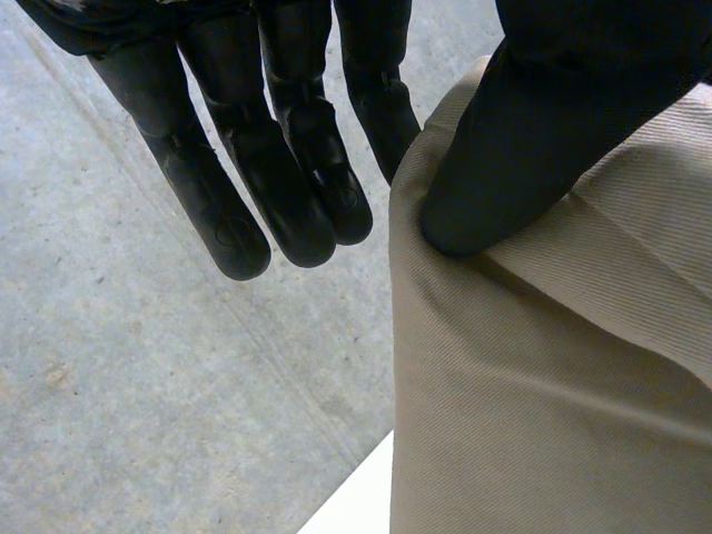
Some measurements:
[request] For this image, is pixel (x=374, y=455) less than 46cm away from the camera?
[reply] No
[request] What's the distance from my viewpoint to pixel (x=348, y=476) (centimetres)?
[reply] 73.1cm
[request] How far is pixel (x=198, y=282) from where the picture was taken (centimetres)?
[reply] 69.0cm
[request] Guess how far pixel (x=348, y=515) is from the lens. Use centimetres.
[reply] 63.8cm
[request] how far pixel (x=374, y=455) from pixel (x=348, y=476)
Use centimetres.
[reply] 5.5cm
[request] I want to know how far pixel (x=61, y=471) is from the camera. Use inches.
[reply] 22.5in
